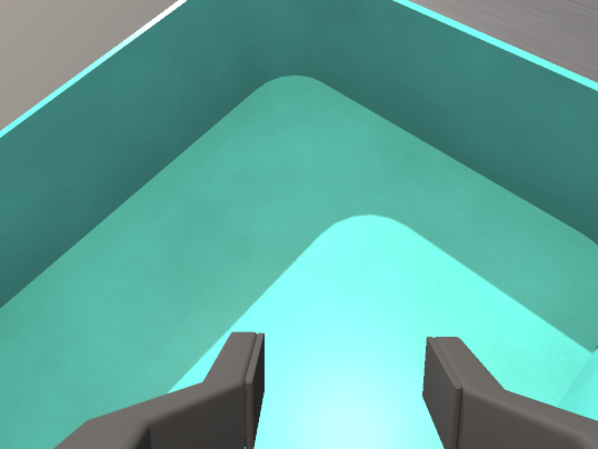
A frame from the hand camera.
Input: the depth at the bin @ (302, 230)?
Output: 21 cm
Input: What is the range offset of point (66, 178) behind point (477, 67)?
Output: 3 cm
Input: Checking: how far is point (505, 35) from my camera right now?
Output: 26 cm
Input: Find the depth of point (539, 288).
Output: 19 cm
